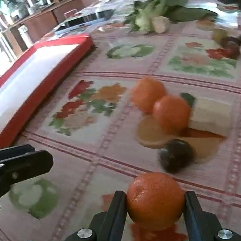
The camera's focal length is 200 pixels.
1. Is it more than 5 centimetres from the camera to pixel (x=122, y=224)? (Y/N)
Y
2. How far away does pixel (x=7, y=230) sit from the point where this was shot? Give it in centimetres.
around 16.3 centimetres
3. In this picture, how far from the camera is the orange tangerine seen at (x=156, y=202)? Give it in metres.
around 0.096 metres
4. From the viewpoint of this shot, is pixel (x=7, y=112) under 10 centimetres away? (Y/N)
N
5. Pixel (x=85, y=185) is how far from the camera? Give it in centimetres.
around 17.1 centimetres
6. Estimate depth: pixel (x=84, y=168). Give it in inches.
around 7.3 inches
